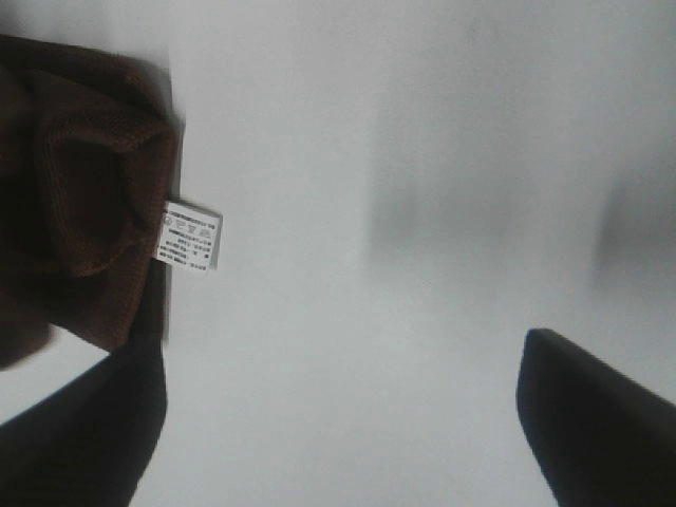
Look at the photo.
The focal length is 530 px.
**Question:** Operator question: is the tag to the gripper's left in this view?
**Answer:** Yes.

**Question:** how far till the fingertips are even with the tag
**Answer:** 10.8cm.

